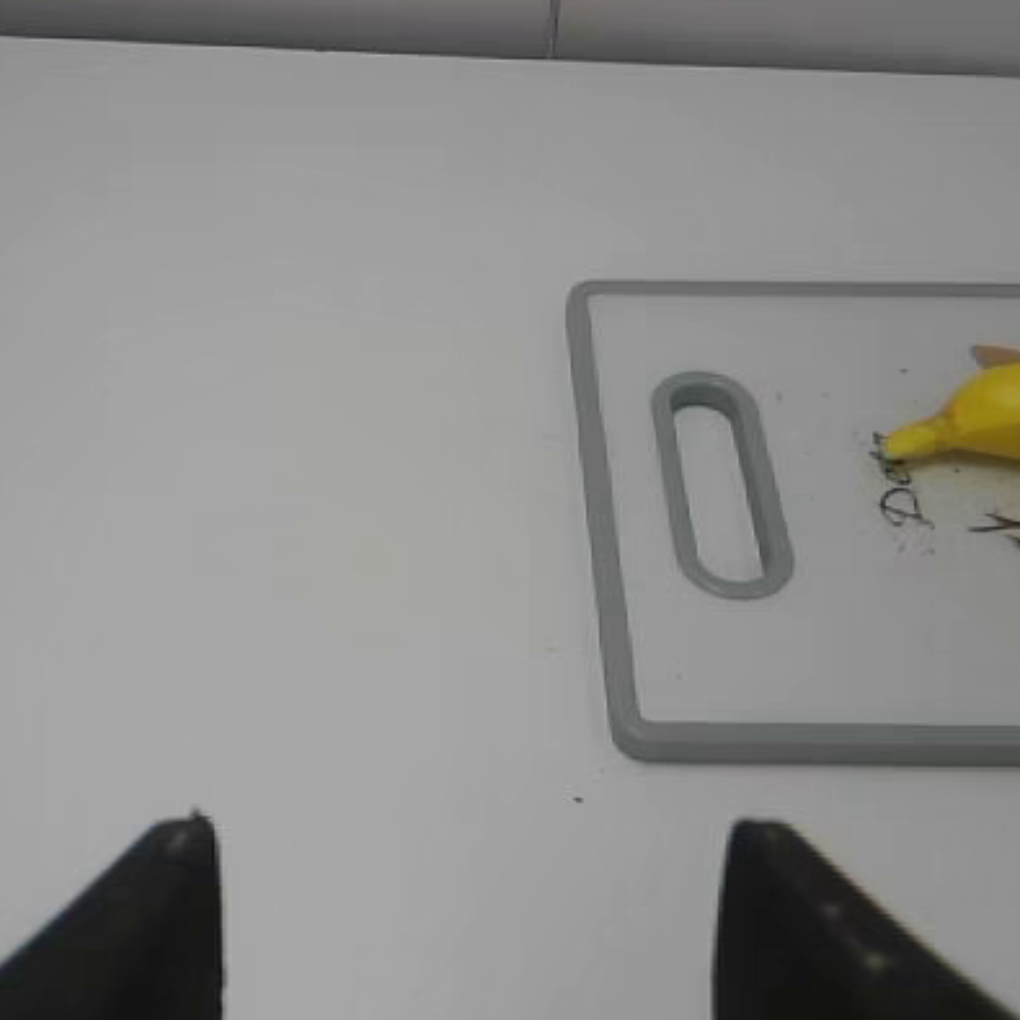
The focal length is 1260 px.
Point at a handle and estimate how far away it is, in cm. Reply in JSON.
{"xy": [711, 391], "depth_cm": 48.8}
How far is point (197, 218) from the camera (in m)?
0.562
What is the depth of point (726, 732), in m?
0.390
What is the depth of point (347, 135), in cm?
60.7
